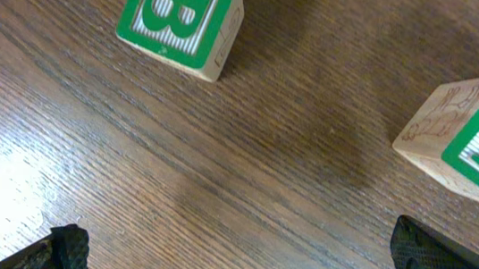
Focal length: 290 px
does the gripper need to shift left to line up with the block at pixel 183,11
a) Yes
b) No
a
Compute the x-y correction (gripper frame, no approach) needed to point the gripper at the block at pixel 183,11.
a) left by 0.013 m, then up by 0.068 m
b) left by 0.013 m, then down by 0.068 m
a
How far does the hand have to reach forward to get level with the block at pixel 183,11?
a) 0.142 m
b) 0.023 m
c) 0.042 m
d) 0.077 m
b
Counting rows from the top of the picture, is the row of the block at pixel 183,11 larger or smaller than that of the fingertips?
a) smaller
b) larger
a
